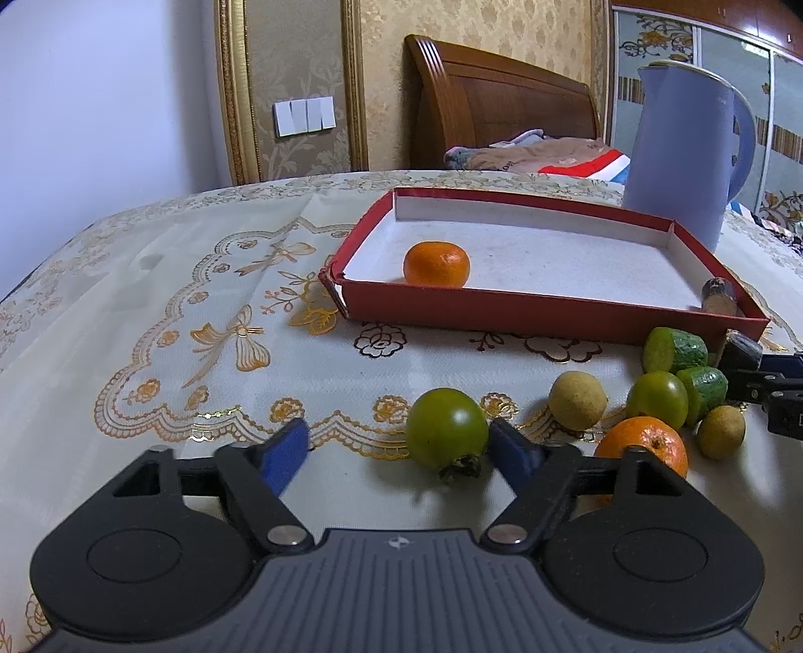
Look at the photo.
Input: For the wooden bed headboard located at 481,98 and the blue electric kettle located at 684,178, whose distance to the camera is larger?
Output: the wooden bed headboard
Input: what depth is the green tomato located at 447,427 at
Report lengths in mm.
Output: 128 mm
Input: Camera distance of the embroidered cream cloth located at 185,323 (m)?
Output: 0.244 m
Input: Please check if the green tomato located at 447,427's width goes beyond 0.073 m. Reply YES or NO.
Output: NO
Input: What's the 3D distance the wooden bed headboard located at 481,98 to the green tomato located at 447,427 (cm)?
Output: 141.2 cm
